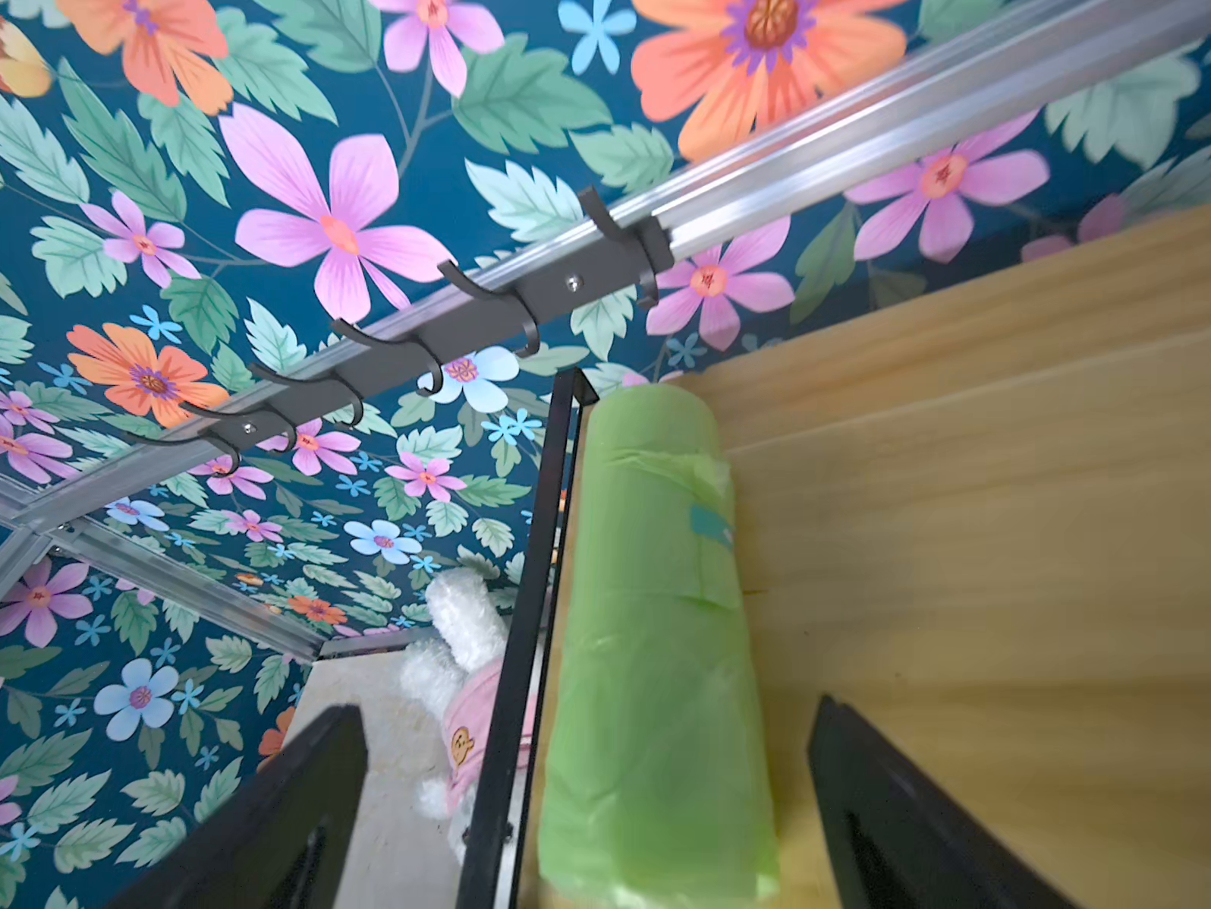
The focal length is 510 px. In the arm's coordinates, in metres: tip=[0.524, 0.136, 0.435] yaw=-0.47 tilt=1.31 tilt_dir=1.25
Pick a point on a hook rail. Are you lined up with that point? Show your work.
Hook rail: pixel (415, 341)
Spot straight below the gripper: (657, 778)
Error right in the picture: about -0.126 m
Error up in the picture: about 0.232 m
Picture right, in the arm's axes = (cos(yaw), sin(yaw)) = (cos(-0.47), sin(-0.47)) = (0.892, -0.453)
Picture up, in the arm's axes = (-sin(yaw), cos(yaw)) = (0.453, 0.892)
Move = error right * picture right + error up * picture up = -0.126 * (0.892, -0.453) + 0.232 * (0.453, 0.892) = (-0.007, 0.264) m
New position = tip + move = (0.524, 0.136) + (-0.007, 0.264) = (0.517, 0.400) m
Distance to move = sqrt((-0.007)^2 + 0.264^2) = 0.264 m
Lined up (within 0.02 m)? 0.264 >= 0.02, so no
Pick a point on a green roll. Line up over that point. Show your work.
Green roll: pixel (650, 628)
Spot straight below the gripper: (657, 778)
Error right in the picture: about 0.002 m
Error up in the picture: about 0.031 m
Picture right, in the arm's axes = (cos(yaw), sin(yaw)) = (cos(-0.47), sin(-0.47)) = (0.892, -0.453)
Picture up, in the arm's axes = (-sin(yaw), cos(yaw)) = (0.453, 0.892)
Move = error right * picture right + error up * picture up = 0.002 * (0.892, -0.453) + 0.031 * (0.453, 0.892) = (0.016, 0.027) m
New position = tip + move = (0.524, 0.136) + (0.016, 0.027) = (0.540, 0.163) m
Distance to move = sqrt(0.016^2 + 0.027^2) = 0.031 m
Lined up already (within 0.02 m)? 0.031 >= 0.02, so no
